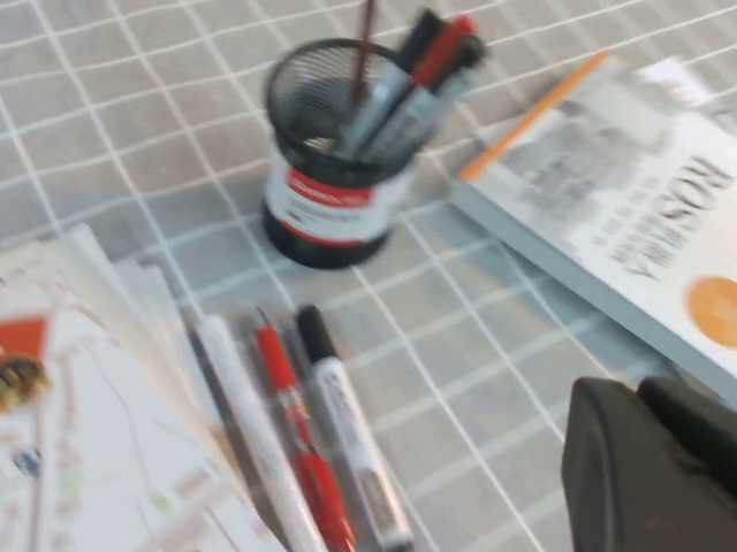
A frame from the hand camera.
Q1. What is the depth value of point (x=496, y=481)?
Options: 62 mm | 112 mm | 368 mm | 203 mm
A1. 368 mm

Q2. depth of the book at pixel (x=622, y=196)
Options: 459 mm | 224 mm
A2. 459 mm

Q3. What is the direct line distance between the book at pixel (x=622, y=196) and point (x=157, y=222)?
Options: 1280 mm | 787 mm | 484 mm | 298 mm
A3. 298 mm

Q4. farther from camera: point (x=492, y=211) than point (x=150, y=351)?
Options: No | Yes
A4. Yes

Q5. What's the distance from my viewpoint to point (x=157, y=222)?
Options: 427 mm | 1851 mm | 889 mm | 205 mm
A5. 427 mm

